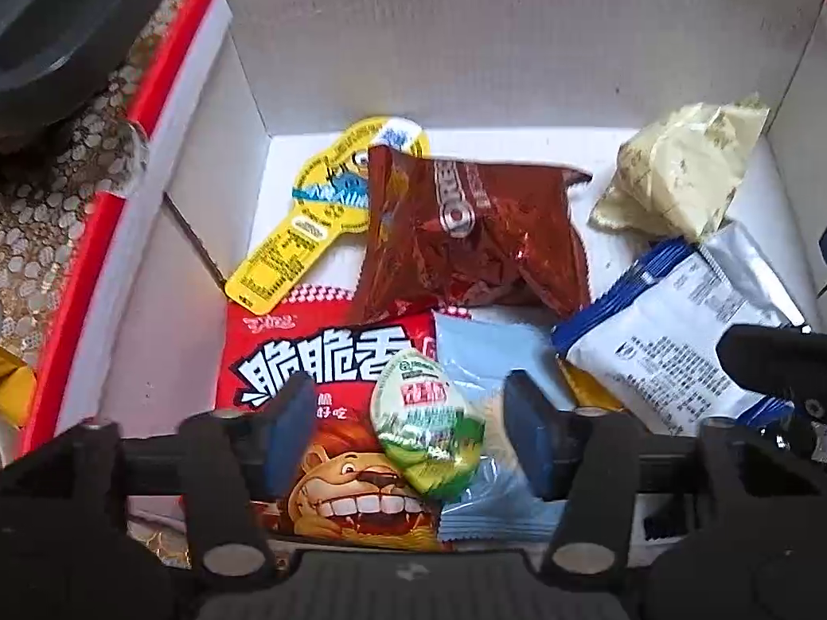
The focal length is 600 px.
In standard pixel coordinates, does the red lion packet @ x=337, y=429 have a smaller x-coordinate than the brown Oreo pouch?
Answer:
Yes
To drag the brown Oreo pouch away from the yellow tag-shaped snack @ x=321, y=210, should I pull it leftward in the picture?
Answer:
No
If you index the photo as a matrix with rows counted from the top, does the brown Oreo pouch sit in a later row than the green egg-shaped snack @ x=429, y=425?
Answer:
No
